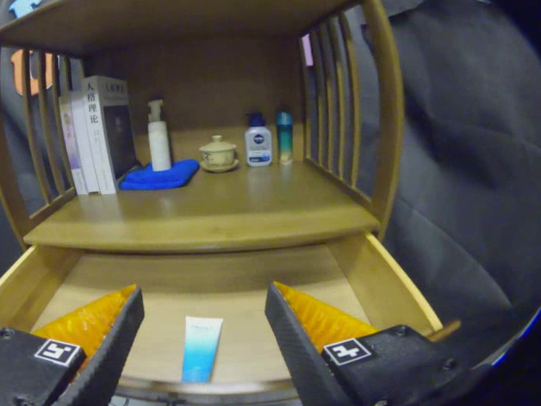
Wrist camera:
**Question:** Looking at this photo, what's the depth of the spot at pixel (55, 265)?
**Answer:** Approx. 0.289 meters

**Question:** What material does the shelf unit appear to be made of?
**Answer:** Light brown wood

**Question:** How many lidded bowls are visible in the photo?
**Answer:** There is one lidded bowl.

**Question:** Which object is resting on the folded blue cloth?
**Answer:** A white pump bottle is resting on the folded blue cloth.

